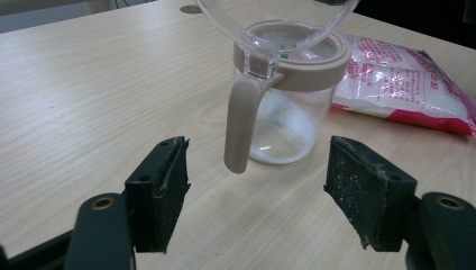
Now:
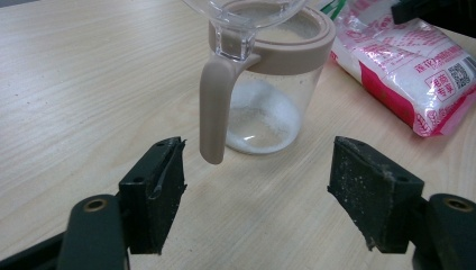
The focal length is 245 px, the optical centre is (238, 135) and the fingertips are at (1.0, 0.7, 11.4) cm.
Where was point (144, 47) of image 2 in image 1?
[165, 63]
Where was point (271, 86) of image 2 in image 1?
[288, 100]
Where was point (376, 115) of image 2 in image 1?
[389, 128]
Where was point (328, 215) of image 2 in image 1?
[345, 223]
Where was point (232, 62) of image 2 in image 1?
[259, 81]
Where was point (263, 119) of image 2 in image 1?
[280, 131]
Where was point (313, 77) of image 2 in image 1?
[330, 93]
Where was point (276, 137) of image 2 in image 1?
[293, 148]
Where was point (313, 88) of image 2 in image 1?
[329, 103]
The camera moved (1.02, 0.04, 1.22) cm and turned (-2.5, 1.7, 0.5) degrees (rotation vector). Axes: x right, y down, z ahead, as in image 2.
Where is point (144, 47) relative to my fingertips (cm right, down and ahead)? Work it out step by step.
Same point in image 1: (165, 63)
Lens distortion: small, but the shift is too small to rely on once the turn is undone
Estimated depth ~ 29.2 cm
Right of the camera = (x - centre x) * depth / focal length = (144 - 238) * 29.2 / 245 = -11.2 cm
Down from the camera = (y - centre y) * depth / focal length = (47 - 135) * 29.2 / 245 = -10.5 cm
From the fingertips = (right, down, depth) - fingertips = (-11.2, -10.5, 29.2) - (1.0, 0.7, 11.4) = (-12.2, -11.2, 17.8) cm
Between the fingers? no
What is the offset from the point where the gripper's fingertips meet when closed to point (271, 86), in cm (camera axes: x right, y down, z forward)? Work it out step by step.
Same point in image 1: (288, 100)
Lens distortion: small, but the shift is too small to rely on once the turn is undone
Estimated depth ~ 14.6 cm
Right of the camera = (x - centre x) * depth / focal length = (271 - 238) * 14.6 / 245 = 2.0 cm
Down from the camera = (y - centre y) * depth / focal length = (86 - 135) * 14.6 / 245 = -2.9 cm
From the fingertips = (right, down, depth) - fingertips = (2.0, -2.9, 14.6) - (1.0, 0.7, 11.4) = (1.0, -3.6, 3.2) cm
Between the fingers? no
